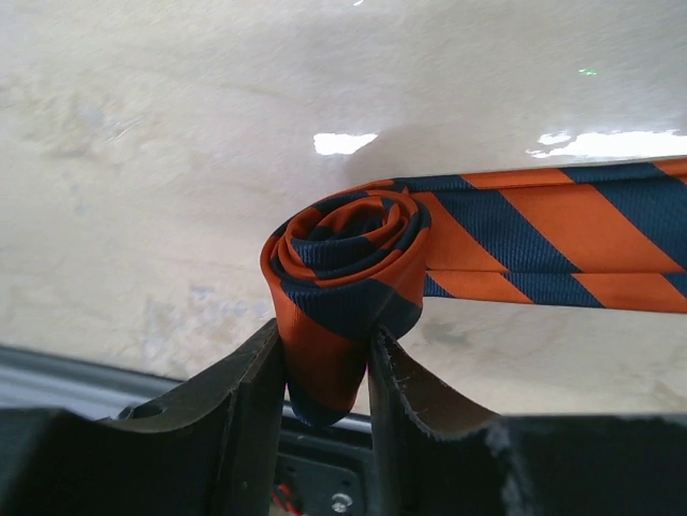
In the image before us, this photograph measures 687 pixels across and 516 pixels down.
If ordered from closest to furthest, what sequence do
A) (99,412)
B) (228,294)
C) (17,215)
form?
(228,294) → (17,215) → (99,412)

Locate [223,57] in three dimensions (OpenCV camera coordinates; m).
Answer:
(-0.051, -0.082, 0.167)

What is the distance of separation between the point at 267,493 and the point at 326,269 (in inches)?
2.44

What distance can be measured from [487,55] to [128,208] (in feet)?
0.626

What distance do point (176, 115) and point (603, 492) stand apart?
0.661ft

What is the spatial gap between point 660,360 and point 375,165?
14.8 centimetres

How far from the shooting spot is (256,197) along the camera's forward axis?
0.197 metres

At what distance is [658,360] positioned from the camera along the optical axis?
17.8 cm

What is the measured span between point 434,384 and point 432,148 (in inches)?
3.96

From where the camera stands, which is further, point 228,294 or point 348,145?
point 228,294

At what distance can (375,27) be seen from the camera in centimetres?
14.6

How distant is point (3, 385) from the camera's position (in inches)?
15.00

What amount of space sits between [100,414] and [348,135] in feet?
1.097

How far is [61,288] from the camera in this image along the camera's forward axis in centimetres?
28.1

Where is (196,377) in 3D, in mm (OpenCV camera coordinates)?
(-34, 26, 93)

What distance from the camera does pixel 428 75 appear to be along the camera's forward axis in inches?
5.84

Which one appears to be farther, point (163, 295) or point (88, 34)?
point (163, 295)

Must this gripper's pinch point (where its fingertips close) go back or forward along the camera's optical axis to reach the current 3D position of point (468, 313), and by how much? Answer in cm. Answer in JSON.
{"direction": "forward", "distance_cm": 4.6}

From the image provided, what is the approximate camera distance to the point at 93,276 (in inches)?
10.39

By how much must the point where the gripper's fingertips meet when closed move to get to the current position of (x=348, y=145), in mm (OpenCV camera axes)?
(7, -71, 22)

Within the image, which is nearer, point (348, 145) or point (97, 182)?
point (348, 145)

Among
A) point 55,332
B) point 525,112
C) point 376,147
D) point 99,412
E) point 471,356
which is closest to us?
point 525,112

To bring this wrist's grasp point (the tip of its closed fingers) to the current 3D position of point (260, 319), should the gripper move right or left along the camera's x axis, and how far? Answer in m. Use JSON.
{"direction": "left", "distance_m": 0.043}

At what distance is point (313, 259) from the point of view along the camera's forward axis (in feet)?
0.410

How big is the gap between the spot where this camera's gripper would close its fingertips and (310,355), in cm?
2.4

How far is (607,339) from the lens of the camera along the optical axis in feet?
0.590

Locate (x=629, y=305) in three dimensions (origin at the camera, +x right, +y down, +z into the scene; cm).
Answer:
(10.9, 1.7, 16.2)
